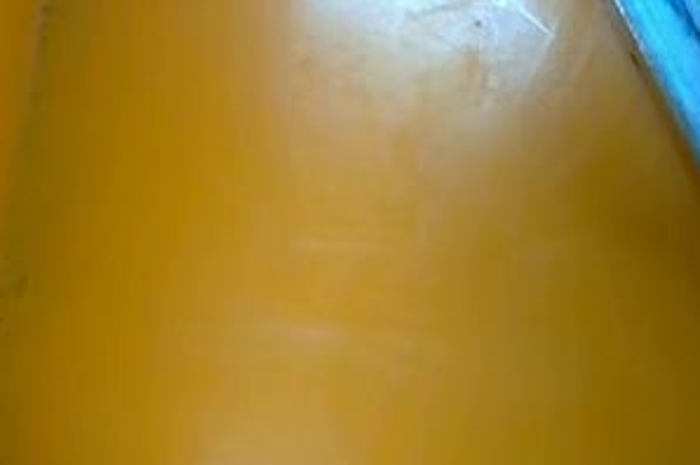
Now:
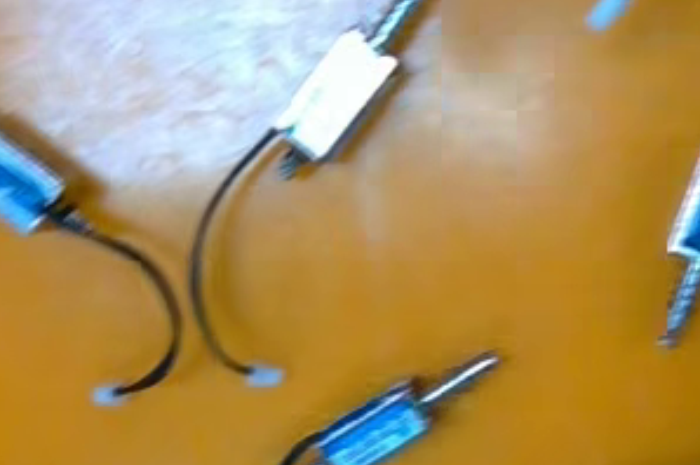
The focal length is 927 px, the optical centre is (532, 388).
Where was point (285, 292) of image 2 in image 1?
out of view
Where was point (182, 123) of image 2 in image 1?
out of view
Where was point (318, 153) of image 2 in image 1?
out of view
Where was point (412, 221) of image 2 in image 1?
out of view
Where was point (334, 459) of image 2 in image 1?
out of view
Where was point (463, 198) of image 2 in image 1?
out of view
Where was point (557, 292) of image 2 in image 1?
out of view
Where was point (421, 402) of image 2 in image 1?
out of view
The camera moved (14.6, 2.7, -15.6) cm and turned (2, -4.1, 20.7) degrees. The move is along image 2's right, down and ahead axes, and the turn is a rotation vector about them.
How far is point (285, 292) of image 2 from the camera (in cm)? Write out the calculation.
In image 1: out of view, so can't triangulate
Estimated depth: about 24.5 cm
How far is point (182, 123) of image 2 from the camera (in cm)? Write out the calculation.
In image 1: out of view, so can't triangulate
Estimated depth: about 23.2 cm
